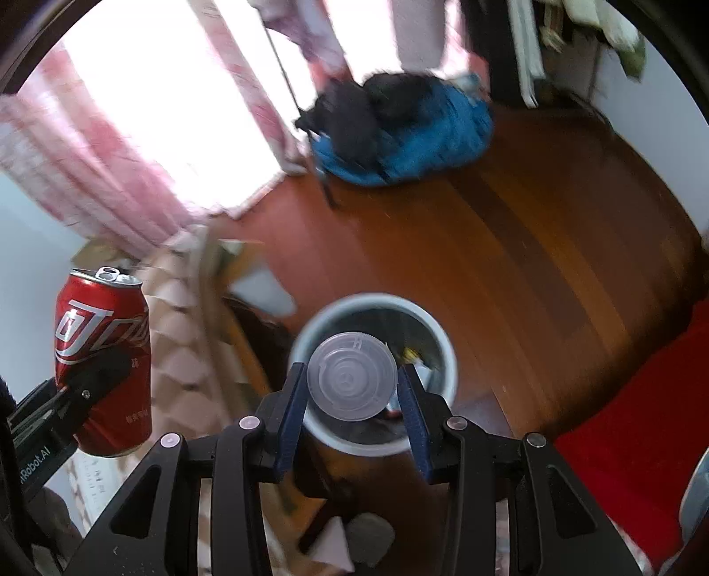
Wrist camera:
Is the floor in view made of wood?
Yes, it looks like wood.
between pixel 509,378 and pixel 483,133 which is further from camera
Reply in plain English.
Of pixel 509,378 and pixel 483,133, the more remote from the camera is pixel 483,133.
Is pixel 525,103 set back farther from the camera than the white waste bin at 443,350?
Yes.
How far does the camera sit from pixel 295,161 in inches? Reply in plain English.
By my estimate, pixel 295,161 is 37.1 inches from the camera.
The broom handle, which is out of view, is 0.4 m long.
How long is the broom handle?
0.4 m
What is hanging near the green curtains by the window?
The curtains are pink and white, not green; clothes hang near them.
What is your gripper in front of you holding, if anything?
A round, translucent plastic lid or container.
